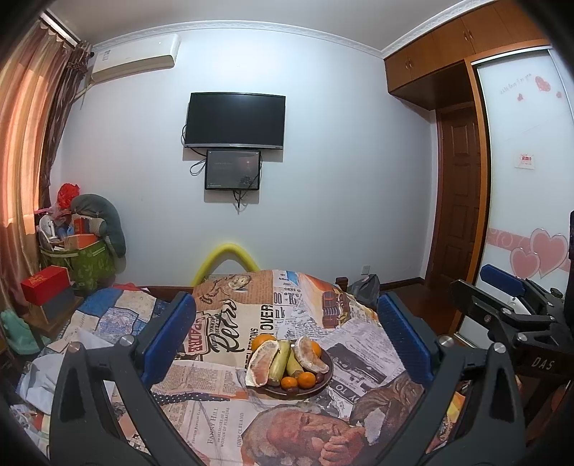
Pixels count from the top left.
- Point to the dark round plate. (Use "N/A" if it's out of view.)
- x=325, y=382
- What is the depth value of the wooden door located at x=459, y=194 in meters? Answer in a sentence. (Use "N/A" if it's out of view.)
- That's 1.69 meters.
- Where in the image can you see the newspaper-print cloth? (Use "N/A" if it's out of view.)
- x=230, y=323
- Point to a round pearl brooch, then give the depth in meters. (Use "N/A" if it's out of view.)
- N/A
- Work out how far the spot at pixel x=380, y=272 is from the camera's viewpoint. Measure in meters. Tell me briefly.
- Depth: 2.08 meters.
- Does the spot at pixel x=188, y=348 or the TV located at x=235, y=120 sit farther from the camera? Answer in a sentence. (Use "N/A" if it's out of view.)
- The TV located at x=235, y=120 is further away.
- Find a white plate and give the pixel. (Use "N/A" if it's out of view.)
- N/A
